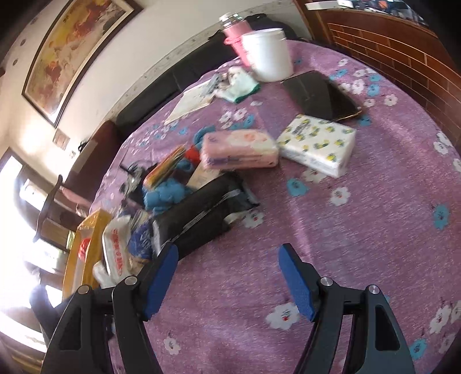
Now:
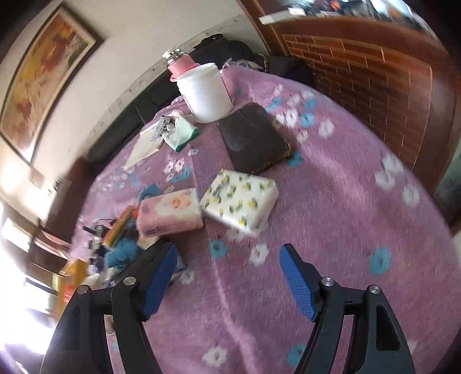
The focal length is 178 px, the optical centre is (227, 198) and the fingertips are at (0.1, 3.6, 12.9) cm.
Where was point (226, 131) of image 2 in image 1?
[293, 89]
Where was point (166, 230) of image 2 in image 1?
[238, 163]
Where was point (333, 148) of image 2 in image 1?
[399, 116]
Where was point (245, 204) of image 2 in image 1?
[331, 143]
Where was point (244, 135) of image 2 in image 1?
[315, 92]
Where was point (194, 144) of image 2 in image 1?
[255, 97]
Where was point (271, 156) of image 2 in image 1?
[344, 113]
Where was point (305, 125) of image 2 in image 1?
[372, 94]
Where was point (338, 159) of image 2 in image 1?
[404, 125]
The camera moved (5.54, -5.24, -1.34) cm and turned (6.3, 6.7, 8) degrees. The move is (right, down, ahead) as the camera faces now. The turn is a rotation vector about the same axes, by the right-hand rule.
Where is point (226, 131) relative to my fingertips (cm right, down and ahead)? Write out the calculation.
Match in image 1: (293, 89)
Lens distortion: too large to triangulate
Depth by eye: about 28.0 cm
Right of the camera: about -0.3 cm
Down from the camera: about -11.1 cm
Offset = (right, down, depth) - fingertips = (-0.3, -11.1, 28.0) - (0.1, 3.6, 12.9) = (-0.4, -14.7, 15.1) cm
If I closed now, would that point be between the fingertips? no
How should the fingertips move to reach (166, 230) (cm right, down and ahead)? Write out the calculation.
Match in image 1: (238, 163)
Lens distortion: small
With the camera's turn undone = (238, 163) rotated by (-6.3, -6.7, -8) degrees = (214, 183)
Parallax in x = 214 - 166 = 48 px
Pixels from centre = 214 - 227 = -13 px
Depth = (focal length * move right - pixels from centre * move ahead) / parallax = (178 * 5.54 - (-13) * (-1.34)) / 48 = (986.12 - 17.42) / 48 = 968.7 / 48 = 20.2 cm
Right of the camera: about -7.3 cm
Down from the camera: about 3.9 cm
Offset = (right, down, depth) - fingertips = (-7.3, 3.9, 20.2) - (0.1, 3.6, 12.9) = (-7.4, 0.3, 7.3) cm
If I closed now, would that point be between the fingertips? no
